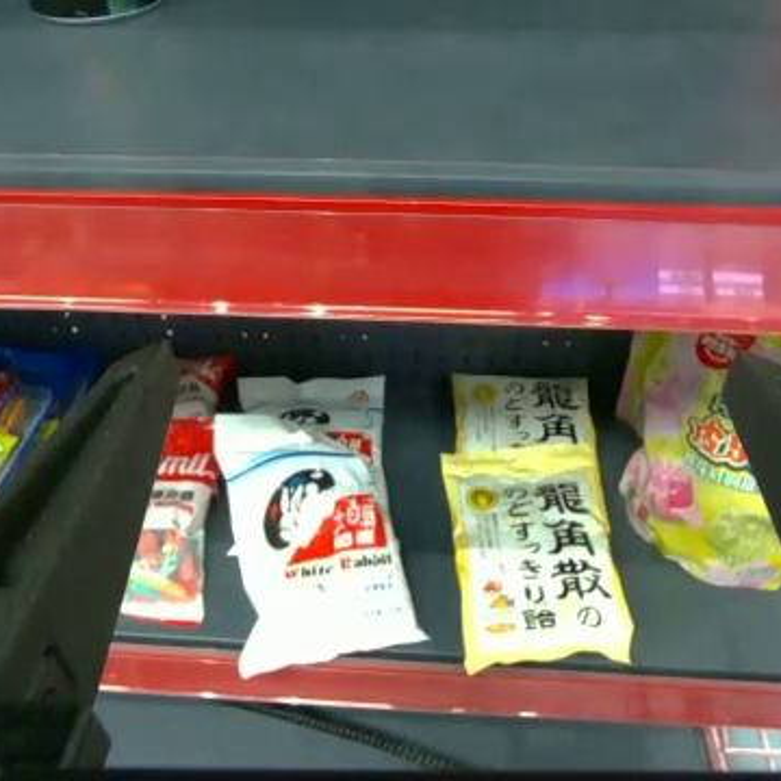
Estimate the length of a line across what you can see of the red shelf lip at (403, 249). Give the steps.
Physical size: about 3.4 cm
Endpoints: (402, 318), (405, 201)
Apparent size = sqrt((405 - 402)^2 + (318 - 201)^2) = 117 px
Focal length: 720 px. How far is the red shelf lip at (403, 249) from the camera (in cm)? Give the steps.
Distance from the camera = focal length * physical size / apparent size = 720 * 3.4 / 117 = 20.9 cm
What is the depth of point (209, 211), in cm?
20.7
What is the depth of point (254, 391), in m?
0.561
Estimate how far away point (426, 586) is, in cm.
48.0
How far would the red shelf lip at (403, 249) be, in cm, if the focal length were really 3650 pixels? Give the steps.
Distance from the camera = focal length * physical size / apparent size = 3650 * 3.4 / 117 = 106.1 cm
